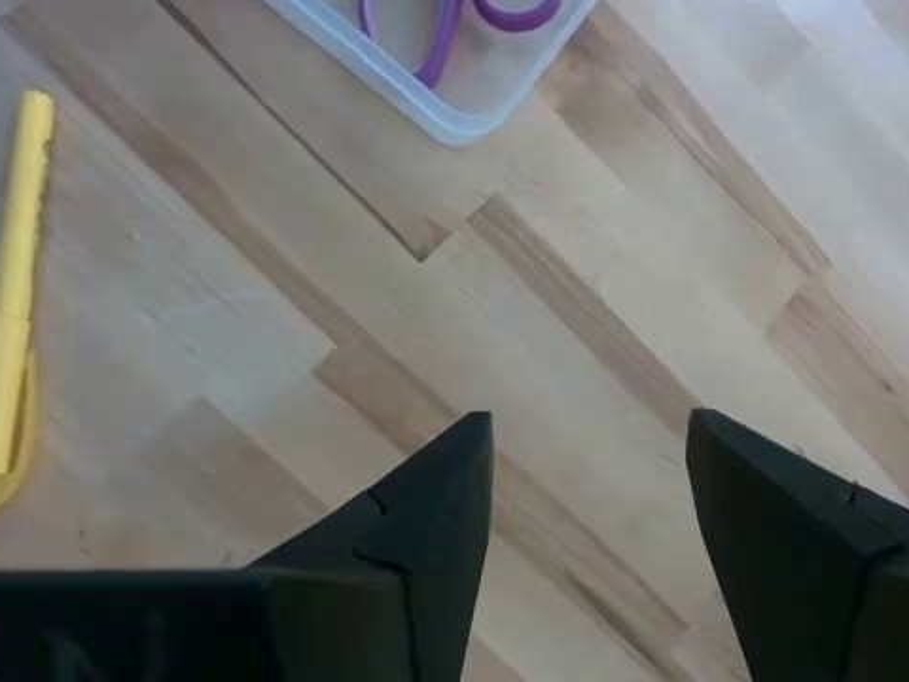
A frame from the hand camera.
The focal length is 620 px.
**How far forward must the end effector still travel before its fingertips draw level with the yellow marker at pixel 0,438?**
2.9 inches

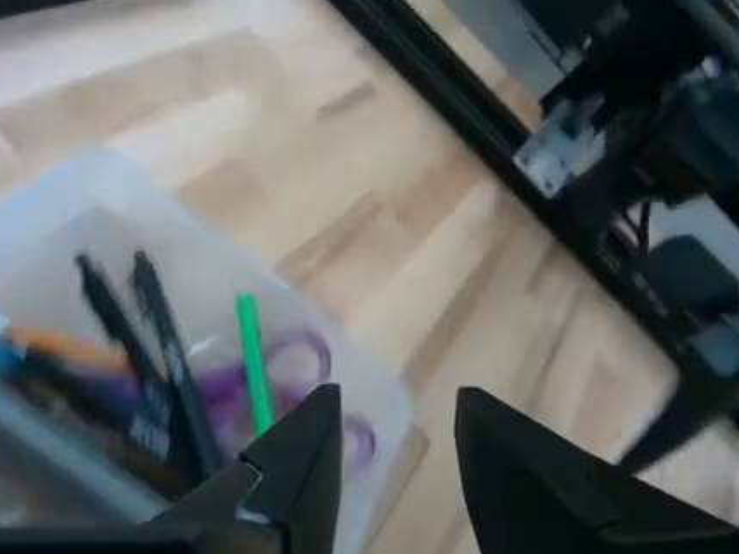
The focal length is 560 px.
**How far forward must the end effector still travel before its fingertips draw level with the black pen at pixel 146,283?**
6.8 inches

